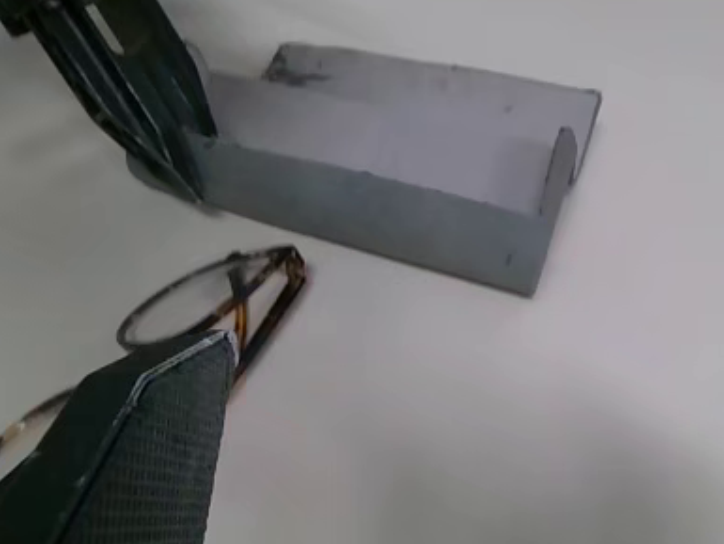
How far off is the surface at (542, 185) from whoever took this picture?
Roughly 29.6 centimeters from the viewpoint.
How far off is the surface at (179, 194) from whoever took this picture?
Roughly 30.1 centimeters from the viewpoint.
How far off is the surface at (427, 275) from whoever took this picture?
Roughly 26.9 centimeters from the viewpoint.
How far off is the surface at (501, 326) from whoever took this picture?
Roughly 25.0 centimeters from the viewpoint.
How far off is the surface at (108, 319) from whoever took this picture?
Roughly 25.4 centimeters from the viewpoint.
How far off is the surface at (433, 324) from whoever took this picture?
Roughly 25.1 centimeters from the viewpoint.
